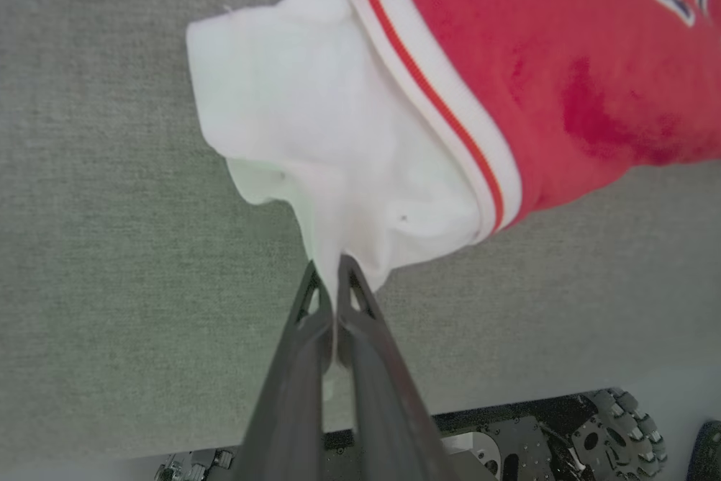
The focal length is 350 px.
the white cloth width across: 2.3 in
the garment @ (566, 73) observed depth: 4.4 in
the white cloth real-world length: 3.6 in
